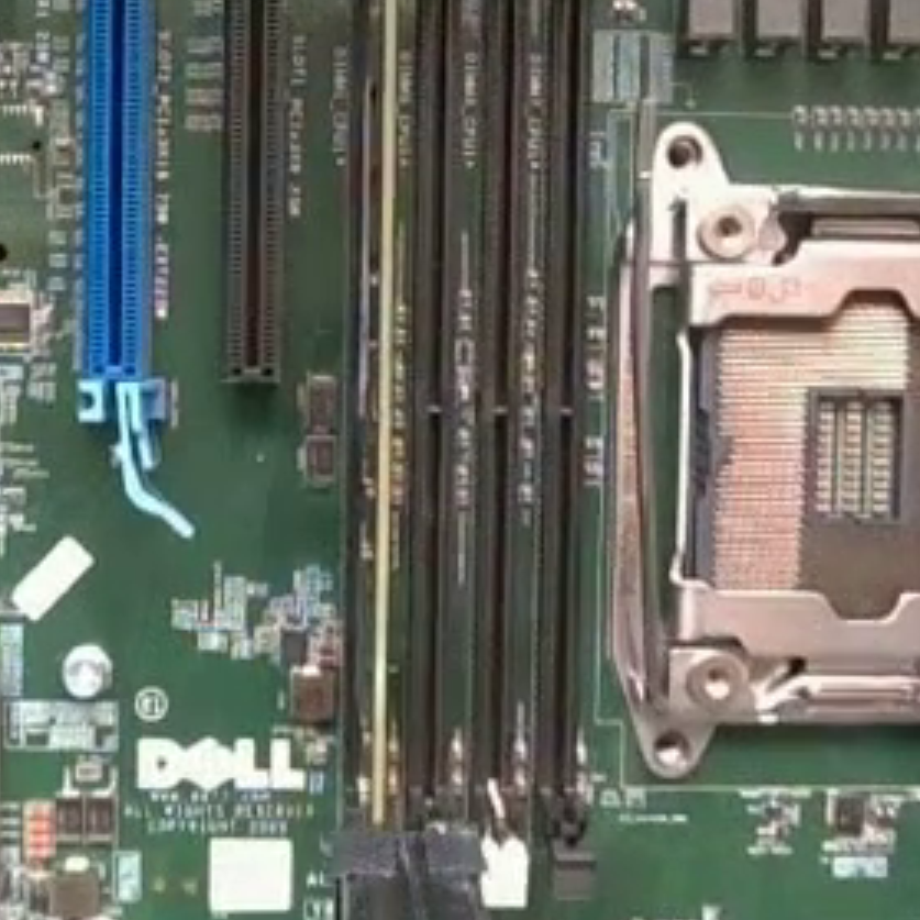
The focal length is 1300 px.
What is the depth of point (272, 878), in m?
0.208
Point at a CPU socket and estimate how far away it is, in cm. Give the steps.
Pixel: (849, 549)
Opposite edges: (854, 192), (854, 723)
Apparent span = 723 - 192 = 531 px
Physical span ~ 8.4 cm
Distance from the camera = focal length * physical span / apparent span = 1300 * 8.4 / 531 = 20.6 cm
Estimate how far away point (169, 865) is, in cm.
20.7
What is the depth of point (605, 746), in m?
0.208
